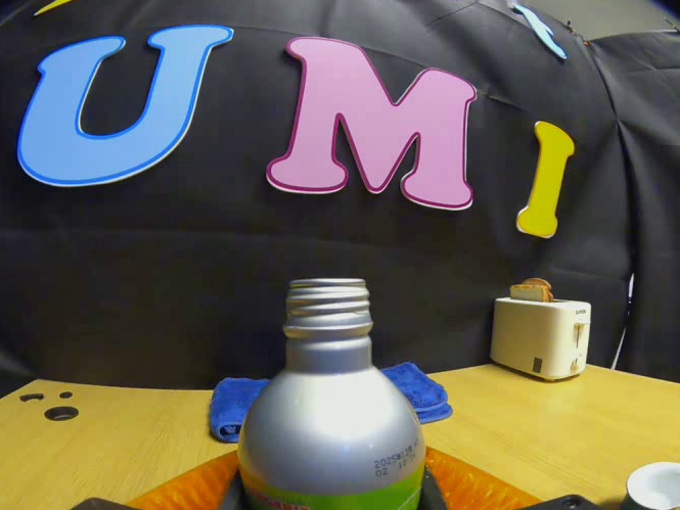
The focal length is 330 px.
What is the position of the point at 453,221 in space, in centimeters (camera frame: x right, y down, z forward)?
(18.9, -6.8, 53.1)

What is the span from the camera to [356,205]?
463 mm

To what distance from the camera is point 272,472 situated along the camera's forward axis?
0.222ft

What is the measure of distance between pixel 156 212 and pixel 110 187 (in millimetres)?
83

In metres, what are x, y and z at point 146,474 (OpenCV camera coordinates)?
(-0.178, 0.215, 0.193)

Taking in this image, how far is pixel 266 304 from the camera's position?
17.13 inches

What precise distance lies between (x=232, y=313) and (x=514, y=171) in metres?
0.582

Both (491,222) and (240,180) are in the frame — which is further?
(491,222)

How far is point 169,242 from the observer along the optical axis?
0.385 m

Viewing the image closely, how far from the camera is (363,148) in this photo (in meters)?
0.443

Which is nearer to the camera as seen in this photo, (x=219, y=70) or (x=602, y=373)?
(x=219, y=70)

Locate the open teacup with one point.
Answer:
(660, 491)

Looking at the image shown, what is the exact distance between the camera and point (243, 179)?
1.329ft

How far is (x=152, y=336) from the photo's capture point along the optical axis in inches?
15.35

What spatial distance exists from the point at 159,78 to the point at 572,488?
0.718 meters

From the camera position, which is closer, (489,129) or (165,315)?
(165,315)

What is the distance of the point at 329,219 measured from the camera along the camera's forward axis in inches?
17.82

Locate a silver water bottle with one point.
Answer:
(329, 434)

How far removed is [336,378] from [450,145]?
51.2cm
